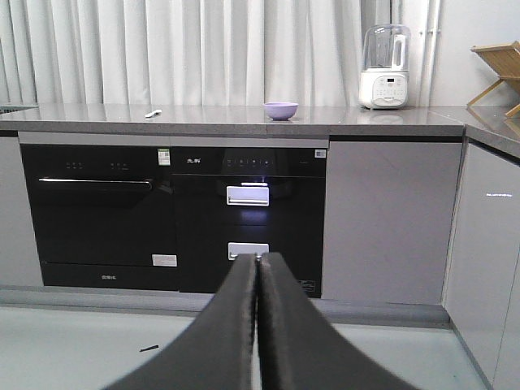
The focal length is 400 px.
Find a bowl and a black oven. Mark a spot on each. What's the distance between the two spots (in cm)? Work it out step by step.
Bowl: pixel (280, 111), depth ≈ 148.6 cm
Black oven: pixel (246, 199), depth ≈ 155.2 cm
Gap across the image ≈ 35.2 cm
Depth gap = 155.2 − 148.6 = 6.6 cm
Total distance = √(gap across the image² + depth gap²) = √(35.2² + 6.6²) = 35.8 cm
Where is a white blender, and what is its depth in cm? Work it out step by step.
Location: (383, 83)
Opposite edges: (382, 108), (387, 24)
Size in the image = √((387 − 382)² + (108 − 24)²) = 84 px
Physical size ≈ 36.9 cm
Depth = focal length × physical size ÷ size in the image = 400 × 36.9 ÷ 84 = 175.7 cm
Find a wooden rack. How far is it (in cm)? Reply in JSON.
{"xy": [502, 57], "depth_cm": 166.4}
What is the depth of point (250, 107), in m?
1.949
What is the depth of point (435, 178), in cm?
145.9
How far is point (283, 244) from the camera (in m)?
1.593
